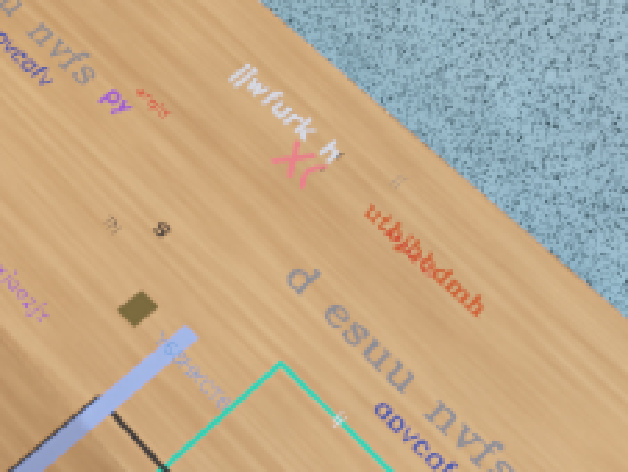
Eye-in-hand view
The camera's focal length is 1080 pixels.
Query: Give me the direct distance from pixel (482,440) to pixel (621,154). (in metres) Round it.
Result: 0.51
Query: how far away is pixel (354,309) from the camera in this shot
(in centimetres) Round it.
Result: 40
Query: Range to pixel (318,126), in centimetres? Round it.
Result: 44
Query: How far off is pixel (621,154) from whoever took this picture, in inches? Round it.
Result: 33
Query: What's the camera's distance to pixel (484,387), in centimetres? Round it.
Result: 40
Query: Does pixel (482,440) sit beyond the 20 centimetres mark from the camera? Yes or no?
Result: Yes
